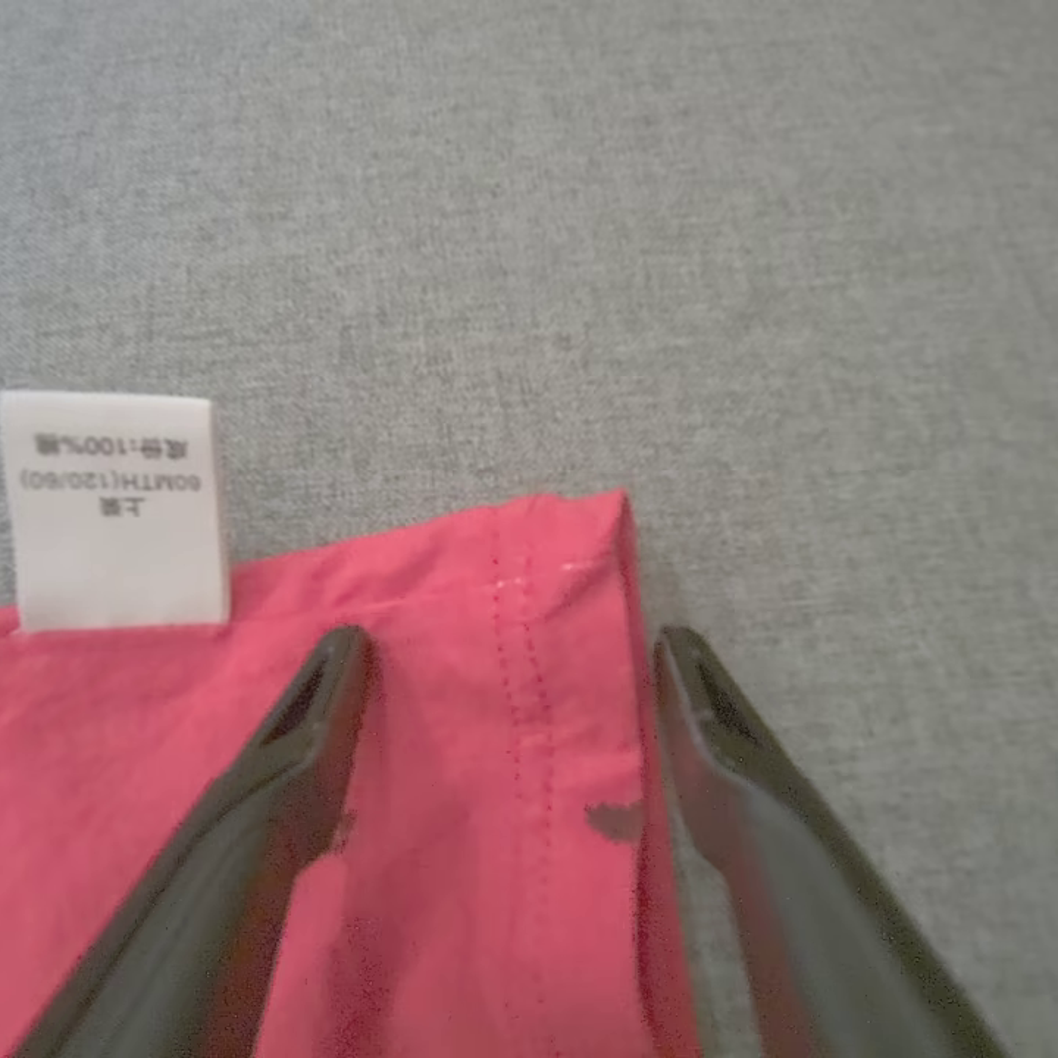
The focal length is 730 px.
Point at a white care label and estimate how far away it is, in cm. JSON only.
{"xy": [110, 468], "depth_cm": 10.0}
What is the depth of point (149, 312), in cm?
13.8
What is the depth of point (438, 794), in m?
0.105
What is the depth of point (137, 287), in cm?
14.0
